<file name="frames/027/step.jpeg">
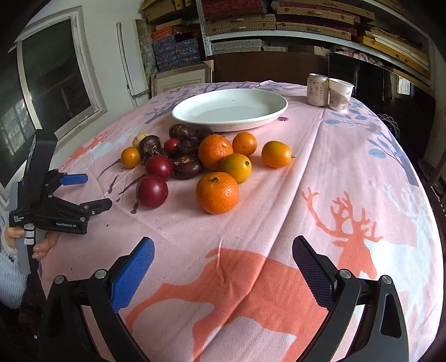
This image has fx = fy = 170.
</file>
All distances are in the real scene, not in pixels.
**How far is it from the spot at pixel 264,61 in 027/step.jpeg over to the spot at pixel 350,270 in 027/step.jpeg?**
About 1295 millimeters.

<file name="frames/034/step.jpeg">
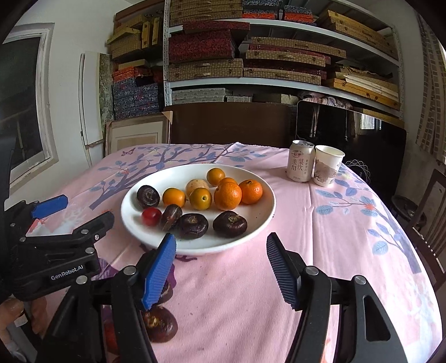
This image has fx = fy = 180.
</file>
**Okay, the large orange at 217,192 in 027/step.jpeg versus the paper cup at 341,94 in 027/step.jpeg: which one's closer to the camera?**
Pretty sure it's the large orange.

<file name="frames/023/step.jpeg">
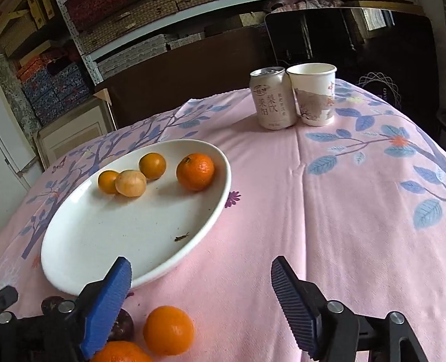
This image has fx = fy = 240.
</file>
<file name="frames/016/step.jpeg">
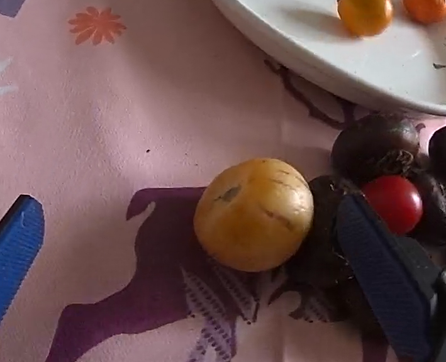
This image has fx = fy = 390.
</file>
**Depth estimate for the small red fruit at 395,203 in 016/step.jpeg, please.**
The camera is 154 millimeters from the small red fruit at 395,203 in 016/step.jpeg.

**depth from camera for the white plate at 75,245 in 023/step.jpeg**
Approximately 252 millimeters.

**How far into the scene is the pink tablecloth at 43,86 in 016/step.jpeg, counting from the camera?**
I'd say 162 millimeters.

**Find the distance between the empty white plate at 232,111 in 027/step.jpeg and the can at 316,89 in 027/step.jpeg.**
Just about 243 millimeters.

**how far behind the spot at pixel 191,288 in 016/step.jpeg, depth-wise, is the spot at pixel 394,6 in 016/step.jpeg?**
It's 160 millimeters farther away.

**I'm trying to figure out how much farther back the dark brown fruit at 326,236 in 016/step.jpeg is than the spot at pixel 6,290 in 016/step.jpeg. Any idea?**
The dark brown fruit at 326,236 in 016/step.jpeg is farther by 41 millimeters.

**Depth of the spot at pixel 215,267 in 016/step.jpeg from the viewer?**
It's 145 millimeters away.

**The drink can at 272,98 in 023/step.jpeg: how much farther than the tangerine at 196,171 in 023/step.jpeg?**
The drink can at 272,98 in 023/step.jpeg sits 67 millimeters further back.

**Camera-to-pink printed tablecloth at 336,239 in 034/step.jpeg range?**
Depth: 218 millimeters.

